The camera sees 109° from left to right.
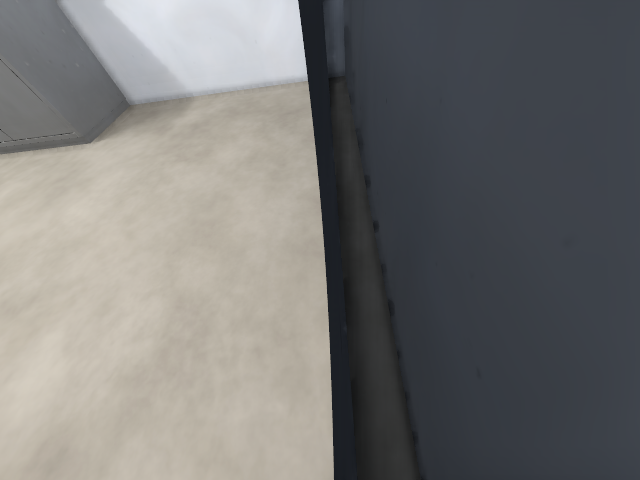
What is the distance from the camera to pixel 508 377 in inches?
5.72

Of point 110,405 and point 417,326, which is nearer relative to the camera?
point 417,326

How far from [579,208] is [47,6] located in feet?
6.57

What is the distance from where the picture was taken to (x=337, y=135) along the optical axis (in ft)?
3.25

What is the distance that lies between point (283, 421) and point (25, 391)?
599mm

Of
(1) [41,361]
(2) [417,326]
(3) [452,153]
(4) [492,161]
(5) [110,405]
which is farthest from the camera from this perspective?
(1) [41,361]

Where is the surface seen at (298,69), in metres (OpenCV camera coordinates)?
(-0.125, -0.990, 1.339)

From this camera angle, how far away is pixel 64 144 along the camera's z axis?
1.23 metres

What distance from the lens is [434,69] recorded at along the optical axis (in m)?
0.21

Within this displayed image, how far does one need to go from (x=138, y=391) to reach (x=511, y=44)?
2.446 feet

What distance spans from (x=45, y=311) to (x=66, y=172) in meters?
0.79

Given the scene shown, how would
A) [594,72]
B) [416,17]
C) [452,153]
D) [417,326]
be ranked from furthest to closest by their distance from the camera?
[417,326], [416,17], [452,153], [594,72]

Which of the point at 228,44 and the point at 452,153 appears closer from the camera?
the point at 452,153

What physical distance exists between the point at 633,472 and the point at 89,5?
202.5 cm

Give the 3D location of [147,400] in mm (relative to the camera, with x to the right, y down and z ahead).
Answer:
(-358, 333, 479)

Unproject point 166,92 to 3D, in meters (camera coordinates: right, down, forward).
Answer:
(-0.952, -0.915, 1.431)

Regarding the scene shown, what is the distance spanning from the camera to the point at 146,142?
1157 millimetres

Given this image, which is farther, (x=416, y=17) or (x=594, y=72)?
(x=416, y=17)

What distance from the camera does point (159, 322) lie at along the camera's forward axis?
578mm

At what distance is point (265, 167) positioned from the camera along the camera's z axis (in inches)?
35.99

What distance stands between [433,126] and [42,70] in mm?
1713

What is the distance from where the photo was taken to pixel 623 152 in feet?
0.26

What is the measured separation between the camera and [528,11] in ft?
0.37
